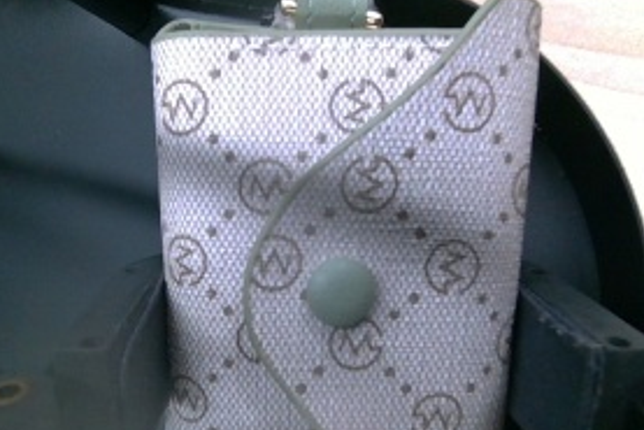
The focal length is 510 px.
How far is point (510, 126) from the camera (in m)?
0.07
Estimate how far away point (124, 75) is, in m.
0.15
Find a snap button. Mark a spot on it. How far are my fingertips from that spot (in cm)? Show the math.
Where the fingertips would meet: pixel (322, 287), depth ≈ 11.2 cm
Snap button: pixel (342, 294), depth ≈ 7.5 cm
Ahead = object depth - fingertip depth = 7.5 - 11.2 = -3.7 cm
Right of the fingertips ≈ 0.0 cm
Down from the fingertips ≈ -0.1 cm
Distance = sqrt(ahead^2 + right^2 + down^2) = sqrt((-3.7)^2 + 0.0^2 + (-0.1)^2) = 3.7 cm
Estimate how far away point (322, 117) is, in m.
0.07
